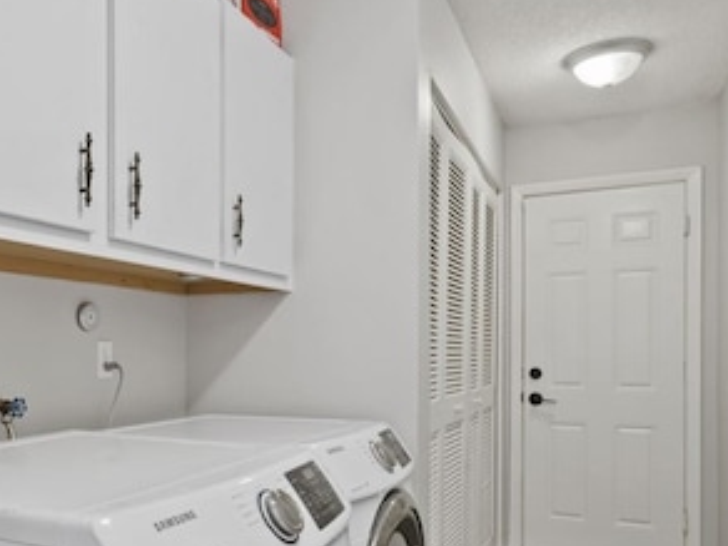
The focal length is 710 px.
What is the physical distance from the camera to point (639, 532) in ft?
13.0

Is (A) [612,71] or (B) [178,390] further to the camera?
(A) [612,71]

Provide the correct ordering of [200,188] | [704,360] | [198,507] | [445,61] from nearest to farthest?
[198,507]
[200,188]
[445,61]
[704,360]

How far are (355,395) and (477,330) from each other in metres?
1.30

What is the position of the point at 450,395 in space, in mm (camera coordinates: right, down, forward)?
(298, 463, 2728)

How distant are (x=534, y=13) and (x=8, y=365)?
2.34m

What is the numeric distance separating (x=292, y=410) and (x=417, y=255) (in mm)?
614

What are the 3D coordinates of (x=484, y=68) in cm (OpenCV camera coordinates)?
(50, -91, 349)

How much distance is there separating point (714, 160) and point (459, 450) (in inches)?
85.4

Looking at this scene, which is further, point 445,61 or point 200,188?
point 445,61

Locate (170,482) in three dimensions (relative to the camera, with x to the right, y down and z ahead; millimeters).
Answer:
(-291, 317, 1011)

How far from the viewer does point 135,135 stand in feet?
5.04

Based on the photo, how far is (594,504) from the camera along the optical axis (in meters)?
4.06

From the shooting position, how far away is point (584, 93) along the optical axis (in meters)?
3.86

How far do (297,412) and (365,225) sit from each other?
62 centimetres

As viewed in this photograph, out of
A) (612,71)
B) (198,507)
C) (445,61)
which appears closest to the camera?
(198,507)

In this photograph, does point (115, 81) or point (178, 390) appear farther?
point (178, 390)

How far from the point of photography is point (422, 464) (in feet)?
7.22

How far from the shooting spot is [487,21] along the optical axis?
2997mm

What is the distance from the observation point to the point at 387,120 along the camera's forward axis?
224cm

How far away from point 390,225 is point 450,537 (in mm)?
1232

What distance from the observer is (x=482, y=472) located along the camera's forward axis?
3.39m

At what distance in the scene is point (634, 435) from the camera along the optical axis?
4.06m
